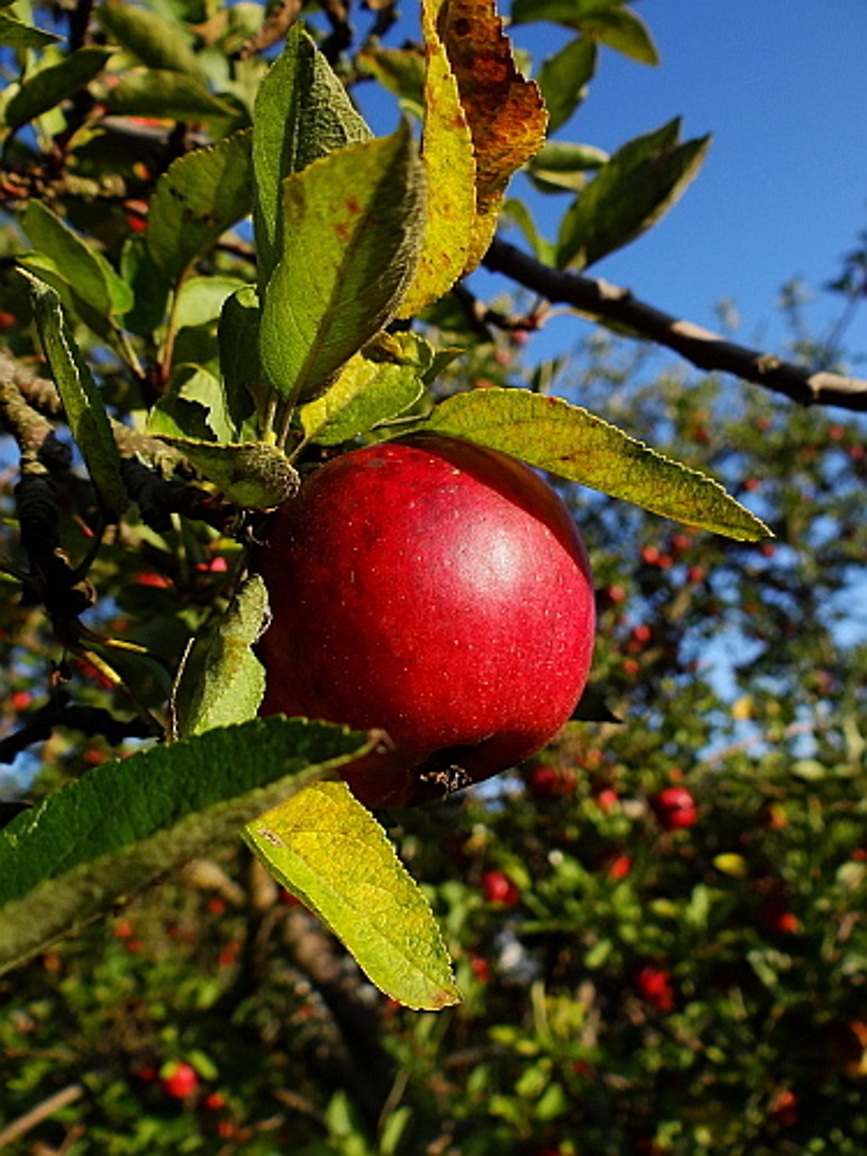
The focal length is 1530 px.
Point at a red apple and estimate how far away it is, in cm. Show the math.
Position in the image: (428, 611)
Endpoints: (382, 445), (479, 777)
Apparent span = √((479 − 382)² + (777 − 445)²) = 346 px
Actual span ≈ 6.7 cm
Depth = focal length × actual span / apparent span = 1530 × 6.7 / 346 = 29.6 cm
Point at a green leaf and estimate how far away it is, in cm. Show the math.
Position in the image: (590, 454)
Endpoints: (442, 403), (766, 528)
Apparent span = √((766 − 442)² + (528 − 403)²) = 347 px
Actual span ≈ 6.4 cm
Depth = focal length × actual span / apparent span = 1530 × 6.4 / 347 = 28.2 cm
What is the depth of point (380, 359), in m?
0.308
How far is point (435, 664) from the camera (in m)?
0.289
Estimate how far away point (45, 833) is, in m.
0.209
